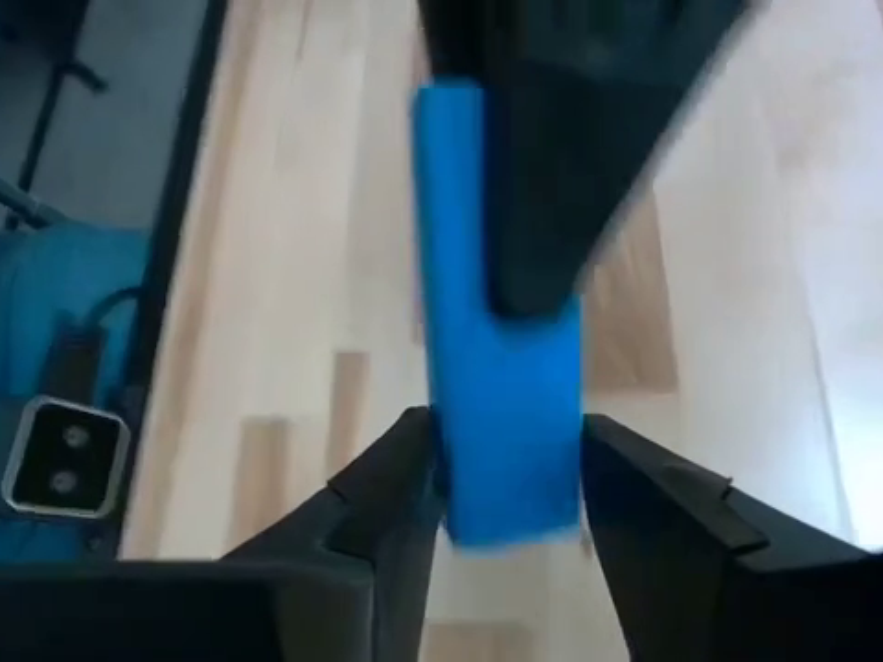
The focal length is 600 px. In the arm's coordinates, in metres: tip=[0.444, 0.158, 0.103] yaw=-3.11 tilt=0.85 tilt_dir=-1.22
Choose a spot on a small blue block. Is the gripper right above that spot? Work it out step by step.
Small blue block: pixel (506, 365)
Spot straight below the gripper: (518, 437)
Offset right in the picture ≈ 0.002 m
Offset up in the picture ≈ 0.008 m
Picture right, in the arm's axes = (cos(yaw), sin(yaw)) = (cos(-3.11), sin(-3.11)) = (-1.000, -0.032)
Picture up, in the arm's axes = (-sin(yaw), cos(yaw)) = (0.032, -1.000)
Move = offset right × picture right + offset up × picture up = 0.002 × (-1.000, -0.032) + 0.008 × (0.032, -1.000) = (-0.002, -0.008) m
New position = tip + move = (0.444, 0.158) + (-0.002, -0.008) = (0.442, 0.150) m
Distance to move = √((-0.002)² + (-0.008)²) = 0.008 m
Lined up (within 0.02 m)? 0.008 < 0.02, so yes
